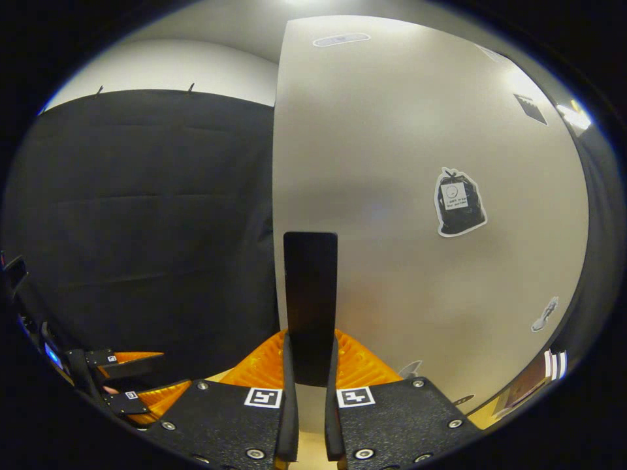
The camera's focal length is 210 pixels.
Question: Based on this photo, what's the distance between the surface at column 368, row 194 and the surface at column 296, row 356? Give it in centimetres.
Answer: 14 centimeters

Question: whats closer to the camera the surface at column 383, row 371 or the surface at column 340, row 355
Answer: The surface at column 383, row 371

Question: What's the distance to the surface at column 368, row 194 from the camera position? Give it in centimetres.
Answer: 14 centimeters

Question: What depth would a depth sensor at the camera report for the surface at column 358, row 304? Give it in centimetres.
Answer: 15 centimeters

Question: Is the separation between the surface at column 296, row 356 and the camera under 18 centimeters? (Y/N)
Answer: Y

